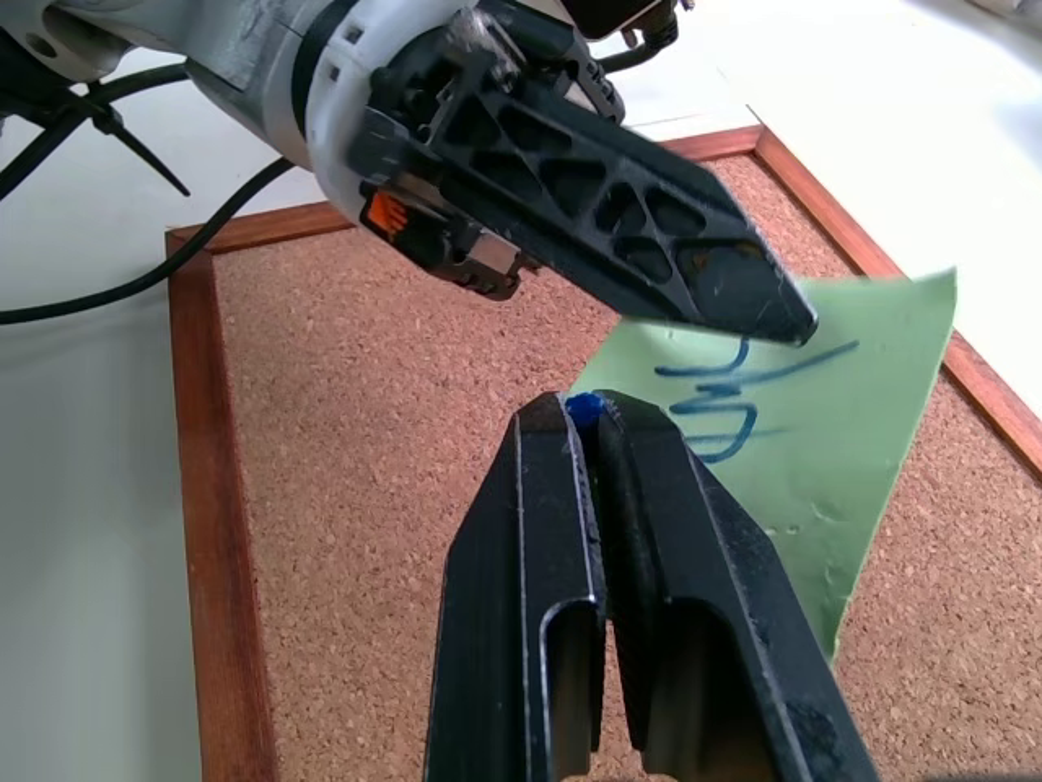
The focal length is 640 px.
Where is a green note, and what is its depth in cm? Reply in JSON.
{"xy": [796, 409], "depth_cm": 11.5}
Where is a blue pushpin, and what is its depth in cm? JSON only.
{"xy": [583, 409], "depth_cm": 8.9}
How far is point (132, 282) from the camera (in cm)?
25.4
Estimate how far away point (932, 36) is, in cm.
39.2
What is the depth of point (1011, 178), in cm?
30.8
